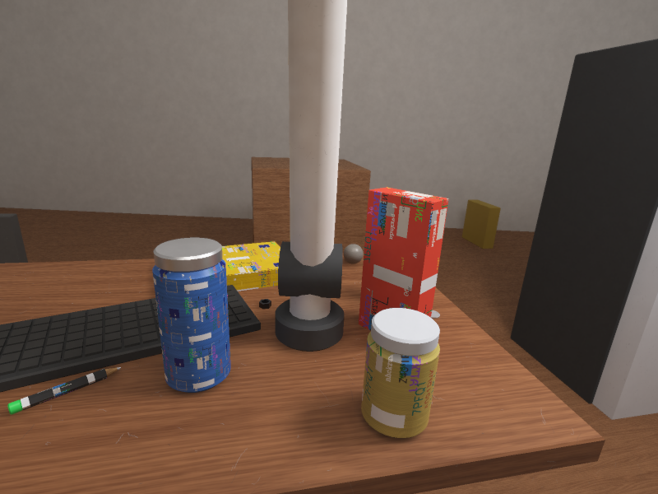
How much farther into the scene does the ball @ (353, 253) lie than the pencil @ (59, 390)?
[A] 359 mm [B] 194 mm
[A] 359 mm

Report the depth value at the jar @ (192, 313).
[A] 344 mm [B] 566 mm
[A] 344 mm

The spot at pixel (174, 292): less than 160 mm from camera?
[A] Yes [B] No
[B] No

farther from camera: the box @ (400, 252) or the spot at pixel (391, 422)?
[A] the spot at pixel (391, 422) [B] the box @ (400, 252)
[B] the box @ (400, 252)

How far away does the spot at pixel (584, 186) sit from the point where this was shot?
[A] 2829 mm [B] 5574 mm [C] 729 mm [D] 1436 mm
[D] 1436 mm

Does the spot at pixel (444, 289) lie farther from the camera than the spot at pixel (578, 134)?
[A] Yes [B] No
[A] Yes

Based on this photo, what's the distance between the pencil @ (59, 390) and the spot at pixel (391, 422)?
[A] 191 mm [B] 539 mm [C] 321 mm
[C] 321 mm

